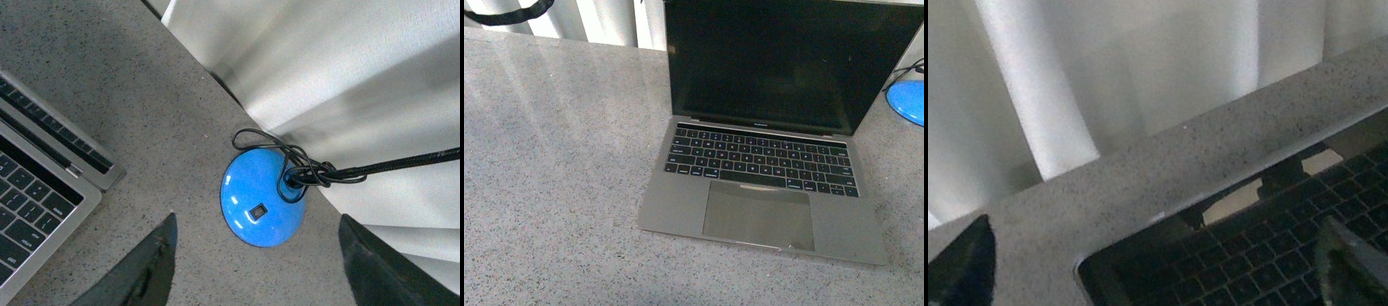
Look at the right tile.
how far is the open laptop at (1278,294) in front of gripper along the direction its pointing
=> ~182 millimeters
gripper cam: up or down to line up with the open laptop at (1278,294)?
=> Down
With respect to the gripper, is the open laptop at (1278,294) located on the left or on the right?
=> Right
